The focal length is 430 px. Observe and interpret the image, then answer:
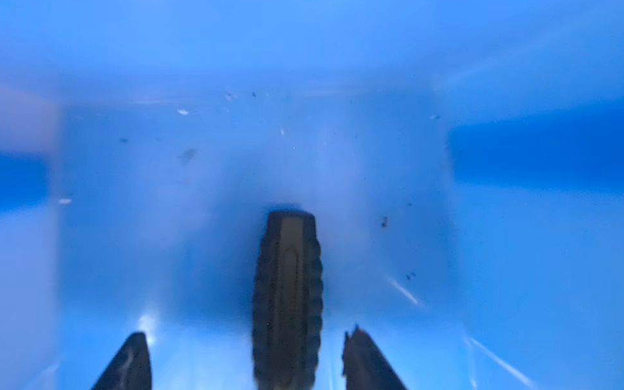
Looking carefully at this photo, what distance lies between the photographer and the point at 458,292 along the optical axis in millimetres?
151

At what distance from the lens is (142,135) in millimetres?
133

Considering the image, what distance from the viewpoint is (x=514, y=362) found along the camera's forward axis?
0.436 ft

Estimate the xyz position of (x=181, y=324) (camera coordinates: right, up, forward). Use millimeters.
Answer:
(-42, -37, 140)

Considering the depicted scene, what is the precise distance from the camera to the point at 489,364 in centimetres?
14.4

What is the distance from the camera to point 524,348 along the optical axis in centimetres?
12.7

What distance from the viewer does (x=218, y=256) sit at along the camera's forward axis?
0.14 meters

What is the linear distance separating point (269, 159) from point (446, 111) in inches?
2.32

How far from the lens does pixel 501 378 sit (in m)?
0.14

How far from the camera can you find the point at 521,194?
118mm

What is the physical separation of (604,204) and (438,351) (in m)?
0.07

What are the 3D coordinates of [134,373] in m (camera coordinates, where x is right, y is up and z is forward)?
(-0.034, -0.031, 0.084)

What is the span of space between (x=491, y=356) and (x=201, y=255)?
8.9cm

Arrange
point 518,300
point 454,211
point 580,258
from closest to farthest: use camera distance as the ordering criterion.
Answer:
point 580,258 → point 518,300 → point 454,211

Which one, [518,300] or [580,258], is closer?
[580,258]

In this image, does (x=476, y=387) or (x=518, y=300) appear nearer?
(x=518, y=300)

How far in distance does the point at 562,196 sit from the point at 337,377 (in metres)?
0.08

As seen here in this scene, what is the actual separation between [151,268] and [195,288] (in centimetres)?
1.5

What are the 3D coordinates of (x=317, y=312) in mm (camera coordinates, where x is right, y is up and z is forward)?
(0, -30, 133)

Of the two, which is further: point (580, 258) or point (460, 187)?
point (460, 187)

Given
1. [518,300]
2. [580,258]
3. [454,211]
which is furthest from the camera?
[454,211]

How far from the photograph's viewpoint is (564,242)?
0.11 meters
